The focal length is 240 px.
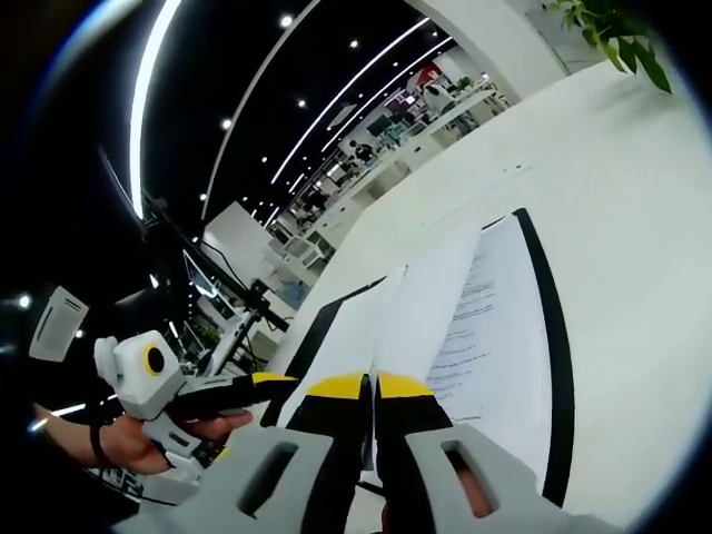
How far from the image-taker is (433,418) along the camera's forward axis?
66 mm

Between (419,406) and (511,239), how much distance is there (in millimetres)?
228

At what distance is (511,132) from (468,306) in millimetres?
543

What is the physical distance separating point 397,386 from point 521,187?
1.121ft

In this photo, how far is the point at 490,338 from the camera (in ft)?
0.545

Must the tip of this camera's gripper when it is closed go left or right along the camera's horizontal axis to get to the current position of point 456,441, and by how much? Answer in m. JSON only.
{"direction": "right", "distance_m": 0.023}

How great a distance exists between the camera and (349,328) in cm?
38.2

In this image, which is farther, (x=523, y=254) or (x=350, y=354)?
(x=350, y=354)

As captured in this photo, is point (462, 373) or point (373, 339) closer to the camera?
point (462, 373)

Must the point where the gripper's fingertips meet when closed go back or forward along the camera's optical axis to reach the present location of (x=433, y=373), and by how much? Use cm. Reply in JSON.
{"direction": "forward", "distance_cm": 6.1}

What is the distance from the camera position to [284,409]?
337 millimetres

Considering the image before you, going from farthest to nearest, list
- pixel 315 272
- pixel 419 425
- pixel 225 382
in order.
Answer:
1. pixel 315 272
2. pixel 225 382
3. pixel 419 425

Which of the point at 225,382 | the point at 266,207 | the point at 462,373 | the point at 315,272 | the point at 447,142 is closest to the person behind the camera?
the point at 462,373

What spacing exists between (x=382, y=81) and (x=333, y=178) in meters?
3.287

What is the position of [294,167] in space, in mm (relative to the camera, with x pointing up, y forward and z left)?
(2642, 5336, 1775)

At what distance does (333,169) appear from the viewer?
17.735 feet

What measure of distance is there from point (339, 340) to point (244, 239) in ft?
15.391

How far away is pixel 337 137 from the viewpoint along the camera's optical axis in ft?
17.755

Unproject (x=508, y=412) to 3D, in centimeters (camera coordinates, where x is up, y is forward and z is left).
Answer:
(-9.3, 11.4, -9.6)

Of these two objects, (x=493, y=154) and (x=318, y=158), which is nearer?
(x=493, y=154)

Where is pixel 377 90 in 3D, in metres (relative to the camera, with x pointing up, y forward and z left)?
(5.011, 5.078, -0.357)

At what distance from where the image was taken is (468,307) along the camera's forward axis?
210mm

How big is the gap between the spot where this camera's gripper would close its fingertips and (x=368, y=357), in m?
0.158

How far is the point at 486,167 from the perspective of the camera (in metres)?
0.422

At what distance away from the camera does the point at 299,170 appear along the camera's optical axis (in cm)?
544.4

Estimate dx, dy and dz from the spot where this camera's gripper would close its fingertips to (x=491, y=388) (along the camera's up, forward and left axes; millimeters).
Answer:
(-22, 11, -87)

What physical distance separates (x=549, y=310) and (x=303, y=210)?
5.524 metres
